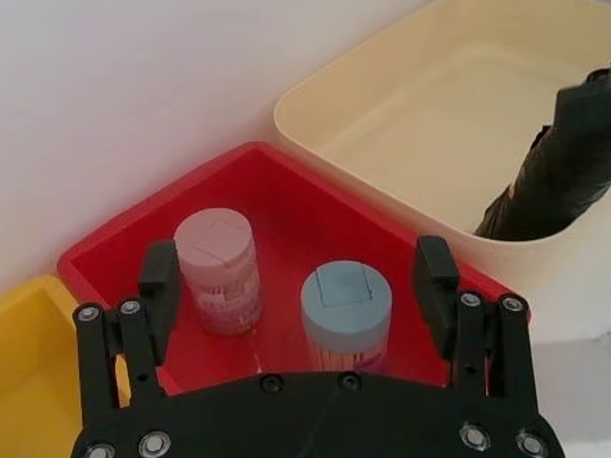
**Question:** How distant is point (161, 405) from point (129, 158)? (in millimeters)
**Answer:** That's roughly 294 mm.

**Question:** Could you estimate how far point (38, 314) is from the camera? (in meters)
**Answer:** 0.332 m from the camera.

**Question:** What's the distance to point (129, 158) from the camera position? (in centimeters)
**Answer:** It's 38.0 cm away.

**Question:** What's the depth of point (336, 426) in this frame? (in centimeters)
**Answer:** About 10.9 cm from the camera.

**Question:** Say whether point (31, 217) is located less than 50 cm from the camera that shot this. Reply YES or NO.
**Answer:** YES

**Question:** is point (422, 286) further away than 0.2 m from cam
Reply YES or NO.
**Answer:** NO

